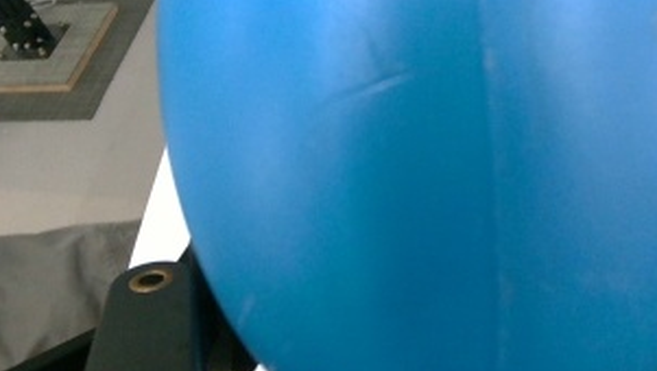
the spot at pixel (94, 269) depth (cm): 40
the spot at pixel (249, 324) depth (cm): 6
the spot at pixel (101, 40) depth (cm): 154
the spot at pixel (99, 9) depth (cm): 160
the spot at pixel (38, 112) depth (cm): 138
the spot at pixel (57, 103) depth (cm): 139
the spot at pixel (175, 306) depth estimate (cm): 8
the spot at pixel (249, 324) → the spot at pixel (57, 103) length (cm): 155
